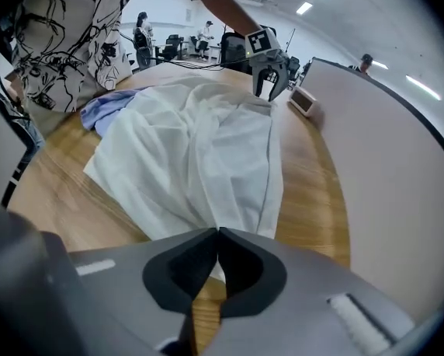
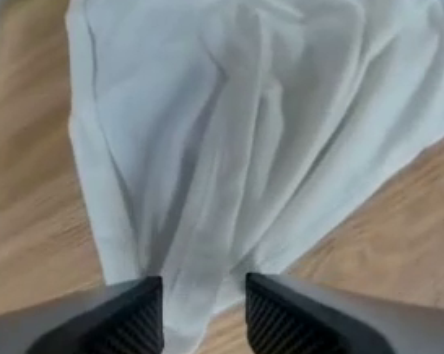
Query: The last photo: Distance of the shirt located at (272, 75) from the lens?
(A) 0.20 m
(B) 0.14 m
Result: B
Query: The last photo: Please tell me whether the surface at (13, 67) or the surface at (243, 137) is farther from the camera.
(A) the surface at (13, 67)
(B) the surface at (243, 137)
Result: A
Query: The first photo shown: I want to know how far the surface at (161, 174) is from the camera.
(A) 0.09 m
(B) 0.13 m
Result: B
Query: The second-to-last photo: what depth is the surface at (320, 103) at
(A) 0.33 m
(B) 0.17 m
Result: A
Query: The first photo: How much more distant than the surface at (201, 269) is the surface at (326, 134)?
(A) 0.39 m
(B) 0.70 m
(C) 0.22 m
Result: C
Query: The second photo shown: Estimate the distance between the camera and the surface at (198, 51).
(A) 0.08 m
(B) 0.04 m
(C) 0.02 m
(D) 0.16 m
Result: D
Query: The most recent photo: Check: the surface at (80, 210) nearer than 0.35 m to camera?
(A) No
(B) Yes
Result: B
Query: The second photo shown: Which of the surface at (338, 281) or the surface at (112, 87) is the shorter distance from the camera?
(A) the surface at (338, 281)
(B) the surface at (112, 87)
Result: A
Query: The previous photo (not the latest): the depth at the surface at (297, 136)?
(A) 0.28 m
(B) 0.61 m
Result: A
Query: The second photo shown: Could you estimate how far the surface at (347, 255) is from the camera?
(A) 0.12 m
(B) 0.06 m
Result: A
